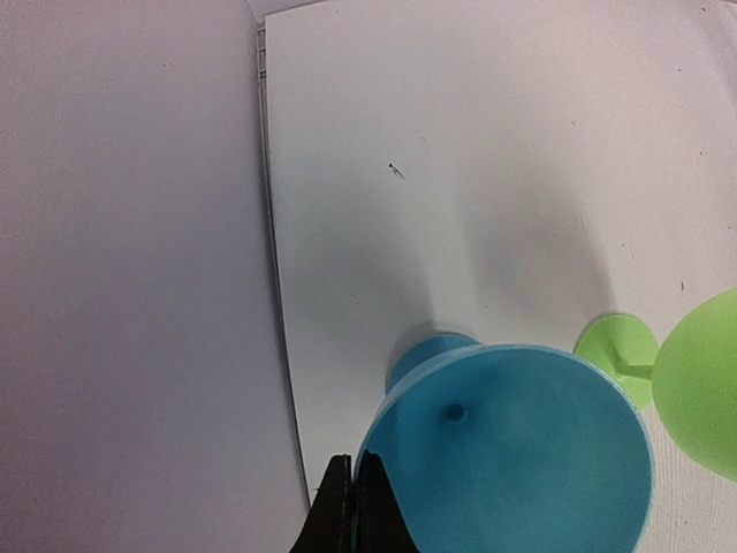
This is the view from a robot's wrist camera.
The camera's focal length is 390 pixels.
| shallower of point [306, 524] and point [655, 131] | point [306, 524] |
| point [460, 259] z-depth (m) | 0.252 |
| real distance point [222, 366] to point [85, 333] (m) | 0.089 |
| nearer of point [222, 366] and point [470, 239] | point [222, 366] |
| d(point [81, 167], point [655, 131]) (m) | 0.371 |
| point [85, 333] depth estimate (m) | 0.096 |
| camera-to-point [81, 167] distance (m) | 0.102 |
